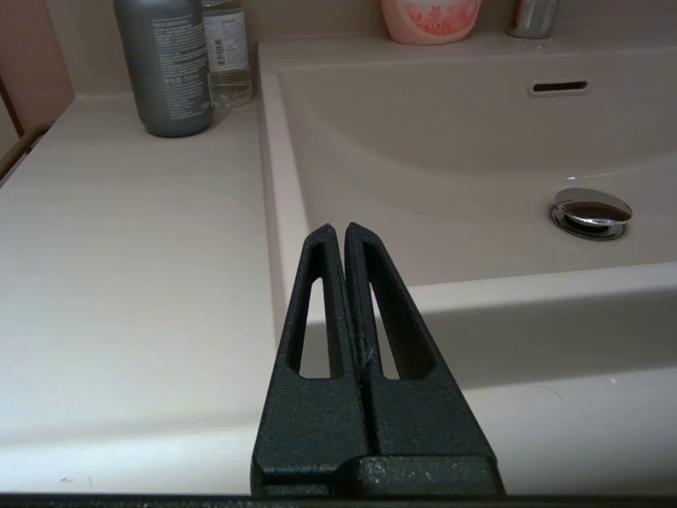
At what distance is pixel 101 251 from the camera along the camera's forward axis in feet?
0.966

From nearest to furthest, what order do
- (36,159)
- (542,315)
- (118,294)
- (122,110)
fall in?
(542,315), (118,294), (36,159), (122,110)

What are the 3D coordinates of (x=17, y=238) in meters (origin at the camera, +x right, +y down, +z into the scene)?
(-0.226, -0.011, 0.301)

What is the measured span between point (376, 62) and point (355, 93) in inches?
1.39

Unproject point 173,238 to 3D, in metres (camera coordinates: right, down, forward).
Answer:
(-0.114, -0.011, 0.308)

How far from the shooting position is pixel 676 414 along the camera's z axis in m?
0.220

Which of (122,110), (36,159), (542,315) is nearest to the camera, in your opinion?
(542,315)

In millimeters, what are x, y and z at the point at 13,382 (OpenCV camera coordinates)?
(-162, 64, 212)

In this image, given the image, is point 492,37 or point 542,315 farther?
point 492,37

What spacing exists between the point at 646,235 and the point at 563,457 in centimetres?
32.0

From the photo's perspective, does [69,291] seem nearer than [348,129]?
Yes

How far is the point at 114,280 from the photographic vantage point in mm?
274

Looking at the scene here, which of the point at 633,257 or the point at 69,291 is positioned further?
the point at 633,257

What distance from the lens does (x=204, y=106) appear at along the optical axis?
428 mm

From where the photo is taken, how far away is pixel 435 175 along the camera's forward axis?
0.495m

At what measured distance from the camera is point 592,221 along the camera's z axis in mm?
433

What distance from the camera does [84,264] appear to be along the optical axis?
284 millimetres

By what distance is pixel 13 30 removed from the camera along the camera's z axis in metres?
0.474

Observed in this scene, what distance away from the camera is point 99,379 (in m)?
0.217

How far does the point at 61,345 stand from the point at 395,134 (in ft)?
1.183

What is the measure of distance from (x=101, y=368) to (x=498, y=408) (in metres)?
0.195

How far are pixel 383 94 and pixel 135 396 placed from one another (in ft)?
1.191

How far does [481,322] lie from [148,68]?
0.346 metres
